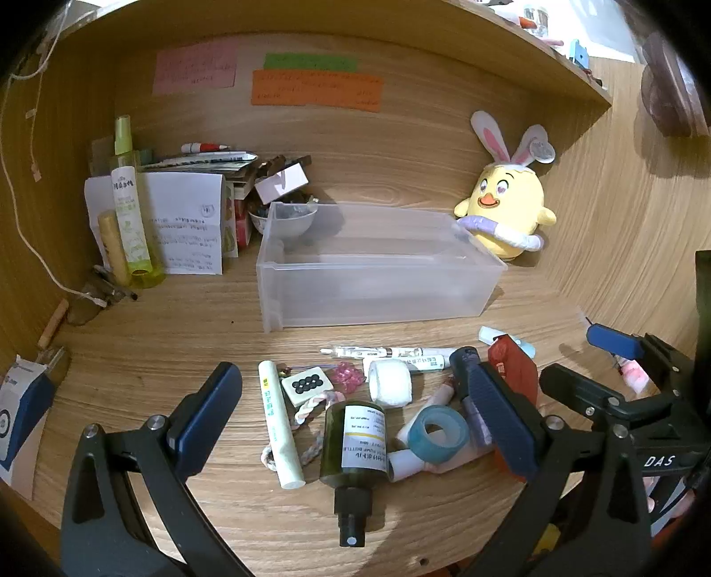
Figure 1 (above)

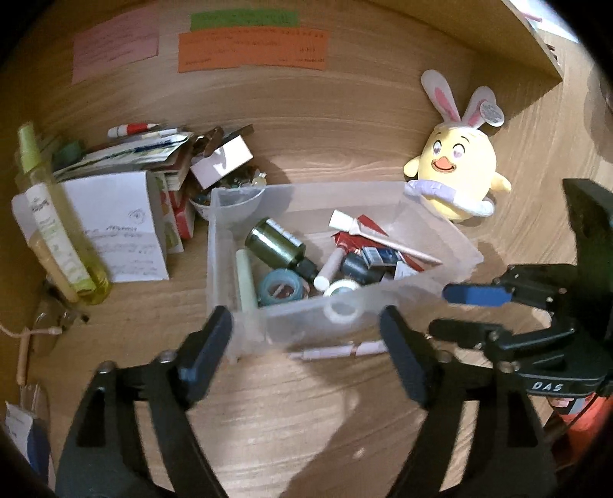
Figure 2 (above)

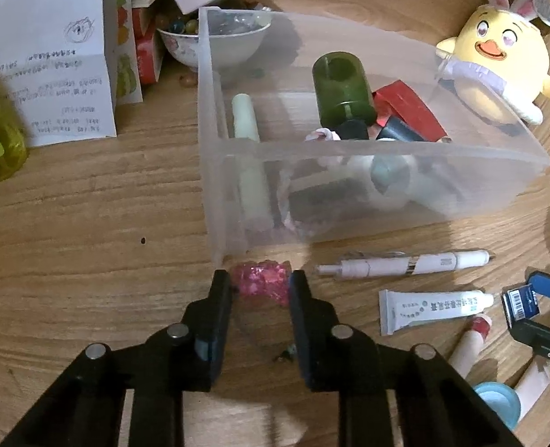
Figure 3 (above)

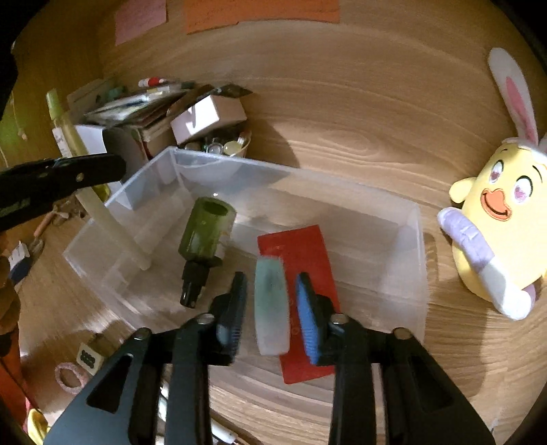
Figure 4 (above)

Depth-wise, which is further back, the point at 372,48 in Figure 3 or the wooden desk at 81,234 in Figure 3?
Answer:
the point at 372,48 in Figure 3
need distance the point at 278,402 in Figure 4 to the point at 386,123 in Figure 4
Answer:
29.7 cm
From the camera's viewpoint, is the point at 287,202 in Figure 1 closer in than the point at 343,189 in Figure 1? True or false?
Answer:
true
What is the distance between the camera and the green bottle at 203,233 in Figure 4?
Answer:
16.4 cm
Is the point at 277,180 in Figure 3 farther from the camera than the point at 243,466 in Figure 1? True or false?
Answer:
false
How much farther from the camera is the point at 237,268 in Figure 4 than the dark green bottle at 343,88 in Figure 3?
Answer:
2.9 cm
